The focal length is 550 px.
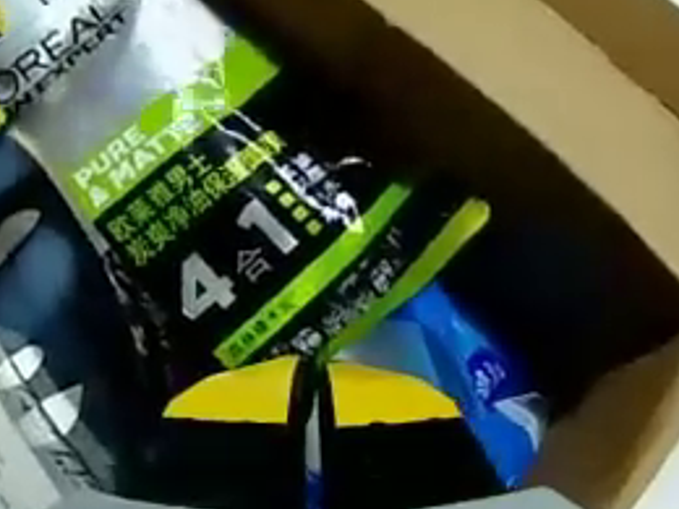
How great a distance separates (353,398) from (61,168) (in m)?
0.11

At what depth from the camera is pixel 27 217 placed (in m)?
0.14

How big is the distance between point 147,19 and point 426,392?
0.14 meters

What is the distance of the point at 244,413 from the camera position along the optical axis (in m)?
0.09

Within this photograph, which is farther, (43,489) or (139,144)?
(139,144)

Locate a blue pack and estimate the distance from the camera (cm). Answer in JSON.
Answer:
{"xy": [476, 379], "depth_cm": 13.6}

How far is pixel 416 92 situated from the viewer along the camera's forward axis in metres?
0.12

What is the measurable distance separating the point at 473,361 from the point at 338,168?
6.2 cm

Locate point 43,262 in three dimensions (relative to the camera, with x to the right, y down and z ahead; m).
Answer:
(-0.082, 0.006, 0.138)

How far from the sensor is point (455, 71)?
0.370ft

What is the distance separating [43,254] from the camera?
0.455ft

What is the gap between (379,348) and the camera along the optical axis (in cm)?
13.5

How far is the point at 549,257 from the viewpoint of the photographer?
0.12 meters

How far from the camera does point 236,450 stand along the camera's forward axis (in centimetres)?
8.1

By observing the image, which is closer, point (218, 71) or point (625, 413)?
point (625, 413)

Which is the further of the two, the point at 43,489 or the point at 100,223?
the point at 100,223

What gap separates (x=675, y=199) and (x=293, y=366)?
0.352ft

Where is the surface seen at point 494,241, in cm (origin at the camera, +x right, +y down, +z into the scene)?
(3.9, -0.2, 13.5)
